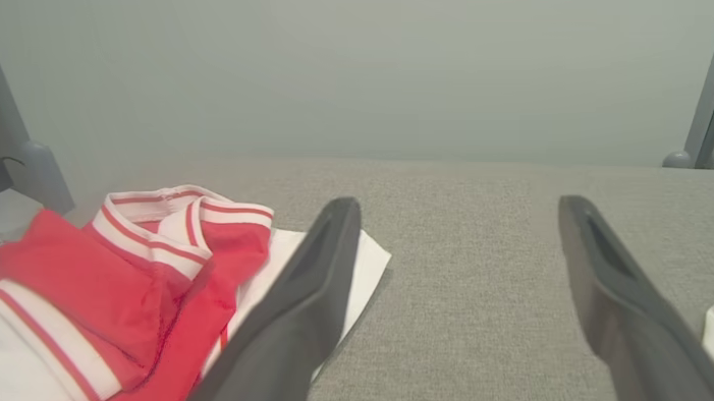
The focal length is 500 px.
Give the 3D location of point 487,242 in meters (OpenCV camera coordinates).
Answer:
(0.086, 0.029, 0.331)

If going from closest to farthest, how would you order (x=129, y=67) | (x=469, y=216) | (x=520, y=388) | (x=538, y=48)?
(x=520, y=388)
(x=469, y=216)
(x=538, y=48)
(x=129, y=67)

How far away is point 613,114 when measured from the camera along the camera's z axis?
25.35 inches

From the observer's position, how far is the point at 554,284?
0.952 ft

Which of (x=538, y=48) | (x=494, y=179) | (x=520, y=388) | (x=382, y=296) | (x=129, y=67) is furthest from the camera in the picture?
(x=129, y=67)

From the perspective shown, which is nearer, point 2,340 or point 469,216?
point 2,340

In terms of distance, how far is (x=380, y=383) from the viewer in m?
0.25

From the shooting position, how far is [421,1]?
600 mm

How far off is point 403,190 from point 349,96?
32.4 cm

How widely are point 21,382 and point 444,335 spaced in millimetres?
186

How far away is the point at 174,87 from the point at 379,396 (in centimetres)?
57.9

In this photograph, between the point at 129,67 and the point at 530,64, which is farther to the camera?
the point at 129,67

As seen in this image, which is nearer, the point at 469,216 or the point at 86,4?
the point at 469,216

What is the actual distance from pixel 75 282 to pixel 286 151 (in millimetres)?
491

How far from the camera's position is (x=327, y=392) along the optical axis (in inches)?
10.03

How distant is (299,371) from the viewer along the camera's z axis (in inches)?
3.12

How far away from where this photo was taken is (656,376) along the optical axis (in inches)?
2.51

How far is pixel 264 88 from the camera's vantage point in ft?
2.29

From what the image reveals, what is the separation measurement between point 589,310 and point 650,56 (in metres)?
0.65

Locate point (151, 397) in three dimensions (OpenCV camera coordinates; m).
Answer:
(-0.085, 0.083, 0.245)

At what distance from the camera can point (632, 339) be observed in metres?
0.07

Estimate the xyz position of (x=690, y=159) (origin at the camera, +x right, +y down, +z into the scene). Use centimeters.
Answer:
(49.1, -5.5, 66.8)

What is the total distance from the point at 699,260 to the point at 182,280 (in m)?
0.30
